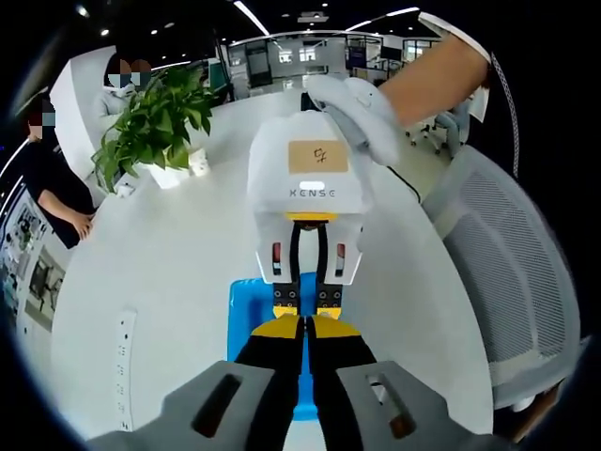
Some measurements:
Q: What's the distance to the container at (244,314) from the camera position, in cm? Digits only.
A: 22.9
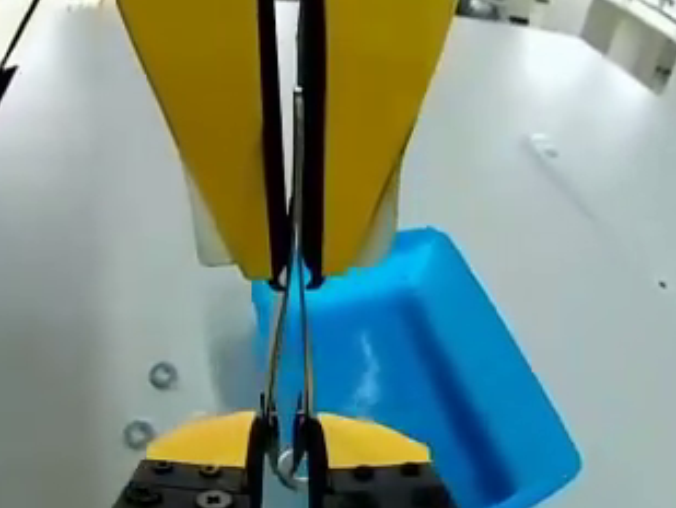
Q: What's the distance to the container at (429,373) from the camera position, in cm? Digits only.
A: 26.6
